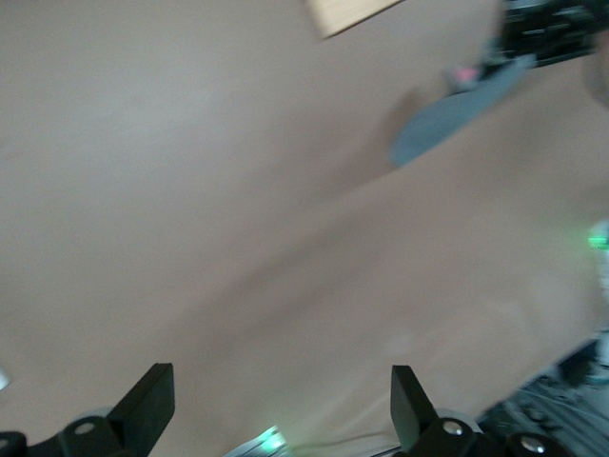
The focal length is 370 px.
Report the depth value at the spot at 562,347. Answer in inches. 34.4 inches
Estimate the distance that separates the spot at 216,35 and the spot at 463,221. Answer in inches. 22.0 inches
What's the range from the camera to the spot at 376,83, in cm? 63.6 centimeters
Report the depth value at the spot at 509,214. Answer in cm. 75.8 centimeters
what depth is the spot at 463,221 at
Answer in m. 0.734 meters
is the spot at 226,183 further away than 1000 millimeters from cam no
